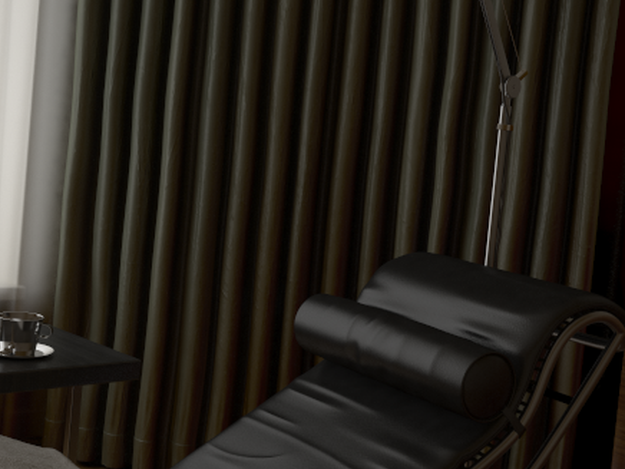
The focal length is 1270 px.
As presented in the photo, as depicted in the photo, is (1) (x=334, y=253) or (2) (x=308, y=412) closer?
(2) (x=308, y=412)

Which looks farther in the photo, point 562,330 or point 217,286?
point 217,286

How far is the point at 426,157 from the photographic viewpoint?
3461 millimetres

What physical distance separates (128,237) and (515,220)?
1.08 meters

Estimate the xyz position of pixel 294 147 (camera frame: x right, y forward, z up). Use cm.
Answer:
(-5, 356, 25)

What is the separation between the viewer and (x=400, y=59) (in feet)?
11.3

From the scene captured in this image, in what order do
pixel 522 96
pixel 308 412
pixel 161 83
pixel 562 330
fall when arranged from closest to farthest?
pixel 562 330 < pixel 308 412 < pixel 522 96 < pixel 161 83

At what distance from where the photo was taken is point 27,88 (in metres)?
3.63

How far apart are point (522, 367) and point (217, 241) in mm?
1434

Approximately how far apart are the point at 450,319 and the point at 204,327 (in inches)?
46.7

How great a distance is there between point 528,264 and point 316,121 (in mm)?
697

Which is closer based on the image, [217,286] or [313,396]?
[313,396]

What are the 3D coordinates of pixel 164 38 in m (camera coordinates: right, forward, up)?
(-0.42, 3.54, 0.55)

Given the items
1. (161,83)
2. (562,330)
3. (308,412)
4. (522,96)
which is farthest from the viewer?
(161,83)

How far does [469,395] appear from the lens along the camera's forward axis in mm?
2250

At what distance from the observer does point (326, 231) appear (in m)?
3.55

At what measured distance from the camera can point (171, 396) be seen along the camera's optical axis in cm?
363

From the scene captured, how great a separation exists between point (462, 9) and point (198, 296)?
1067mm

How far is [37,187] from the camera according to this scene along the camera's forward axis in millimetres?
3657

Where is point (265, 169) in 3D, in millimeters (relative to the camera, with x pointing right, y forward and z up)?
(-129, 3511, 180)

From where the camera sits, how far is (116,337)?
3.60 meters

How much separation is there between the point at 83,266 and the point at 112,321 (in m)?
0.18

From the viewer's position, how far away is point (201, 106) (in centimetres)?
352
